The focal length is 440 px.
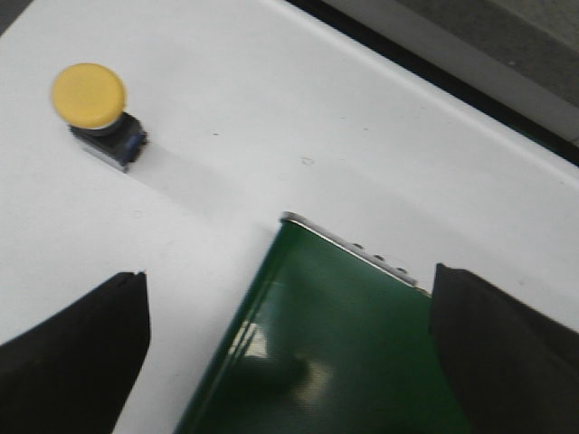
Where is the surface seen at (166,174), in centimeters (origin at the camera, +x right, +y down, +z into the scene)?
(-8.7, -1.5, 31.1)

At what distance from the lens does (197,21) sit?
35.0 centimetres

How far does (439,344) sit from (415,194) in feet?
0.788

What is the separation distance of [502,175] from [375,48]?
0.478ft

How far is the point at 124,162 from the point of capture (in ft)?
0.962

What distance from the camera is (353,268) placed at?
0.243m

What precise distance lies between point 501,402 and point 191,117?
28.5 cm

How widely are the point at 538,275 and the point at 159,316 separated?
0.277 meters

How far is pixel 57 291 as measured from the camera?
0.278 m

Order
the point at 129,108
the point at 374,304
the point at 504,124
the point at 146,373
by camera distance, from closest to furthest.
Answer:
the point at 374,304
the point at 146,373
the point at 129,108
the point at 504,124

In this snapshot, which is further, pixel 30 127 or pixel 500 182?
pixel 500 182

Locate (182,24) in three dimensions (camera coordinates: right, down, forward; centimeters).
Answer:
(-8.4, -13.4, 34.6)

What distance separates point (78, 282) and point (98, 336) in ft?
0.723

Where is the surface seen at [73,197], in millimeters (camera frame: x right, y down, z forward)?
(-143, 0, 296)

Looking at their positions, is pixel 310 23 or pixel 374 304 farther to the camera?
pixel 310 23

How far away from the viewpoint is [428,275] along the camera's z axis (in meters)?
0.323

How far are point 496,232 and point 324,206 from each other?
13.6 centimetres

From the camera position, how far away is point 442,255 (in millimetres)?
330

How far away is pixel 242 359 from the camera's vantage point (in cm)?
22.2

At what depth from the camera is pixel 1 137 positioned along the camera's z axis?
0.978 feet

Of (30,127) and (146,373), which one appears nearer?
(146,373)

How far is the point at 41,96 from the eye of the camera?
31.1 centimetres

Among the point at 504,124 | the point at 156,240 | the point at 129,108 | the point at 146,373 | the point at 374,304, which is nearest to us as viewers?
the point at 374,304
